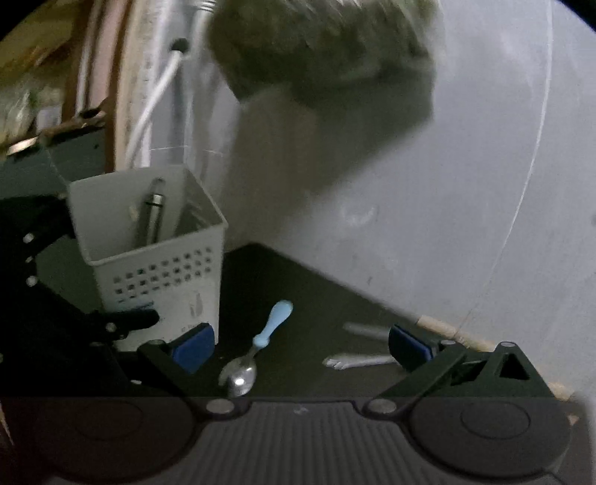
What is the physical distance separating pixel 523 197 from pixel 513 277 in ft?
0.34

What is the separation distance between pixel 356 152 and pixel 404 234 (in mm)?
129

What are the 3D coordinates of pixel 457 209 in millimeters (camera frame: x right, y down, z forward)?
(196, -59, 303)

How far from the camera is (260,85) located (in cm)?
27.2

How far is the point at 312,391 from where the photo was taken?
0.25 meters

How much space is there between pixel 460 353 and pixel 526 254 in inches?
11.90

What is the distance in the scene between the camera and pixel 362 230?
1.274ft

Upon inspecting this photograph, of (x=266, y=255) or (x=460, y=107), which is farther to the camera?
(x=266, y=255)

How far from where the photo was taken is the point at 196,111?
1.613 ft

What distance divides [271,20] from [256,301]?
0.33 m

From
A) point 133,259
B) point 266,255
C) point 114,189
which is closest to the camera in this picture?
point 133,259

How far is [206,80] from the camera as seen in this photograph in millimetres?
450

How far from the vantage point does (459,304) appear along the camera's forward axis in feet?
1.10

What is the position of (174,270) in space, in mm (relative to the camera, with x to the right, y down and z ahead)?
(-95, 10, 193)

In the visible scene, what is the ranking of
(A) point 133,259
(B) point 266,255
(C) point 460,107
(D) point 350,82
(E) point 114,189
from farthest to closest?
(B) point 266,255
(D) point 350,82
(C) point 460,107
(E) point 114,189
(A) point 133,259

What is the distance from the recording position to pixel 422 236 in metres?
0.34

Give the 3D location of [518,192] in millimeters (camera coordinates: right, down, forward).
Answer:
(262, -77, 249)

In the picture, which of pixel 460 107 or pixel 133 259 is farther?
pixel 460 107

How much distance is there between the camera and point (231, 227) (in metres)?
0.54

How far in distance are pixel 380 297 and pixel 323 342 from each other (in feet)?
0.45

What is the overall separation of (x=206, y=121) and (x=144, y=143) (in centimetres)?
14.0

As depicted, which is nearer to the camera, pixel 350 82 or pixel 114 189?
pixel 114 189

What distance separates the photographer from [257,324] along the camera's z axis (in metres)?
0.32
